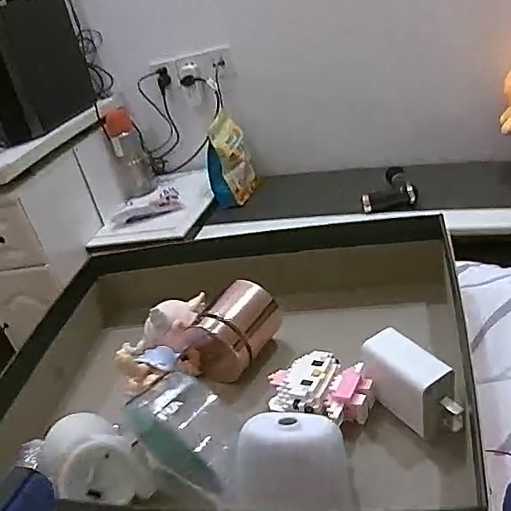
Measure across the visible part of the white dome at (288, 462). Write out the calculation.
Actual size: about 5.0 cm
Edges: (236, 461), (349, 465)
Size in the image = sqrt((349 - 236)^2 + (465 - 461)^2) = 113 px
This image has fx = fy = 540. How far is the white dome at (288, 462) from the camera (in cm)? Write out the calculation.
Depth = focal length * actual size / size in the image = 540 * 5.0 / 113 = 23.9 cm
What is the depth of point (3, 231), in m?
1.170
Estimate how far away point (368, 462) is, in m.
0.271
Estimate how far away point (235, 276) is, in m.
0.408
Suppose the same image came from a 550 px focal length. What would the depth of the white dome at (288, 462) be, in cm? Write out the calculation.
Depth = focal length * actual size / size in the image = 550 * 5.0 / 113 = 24.3 cm
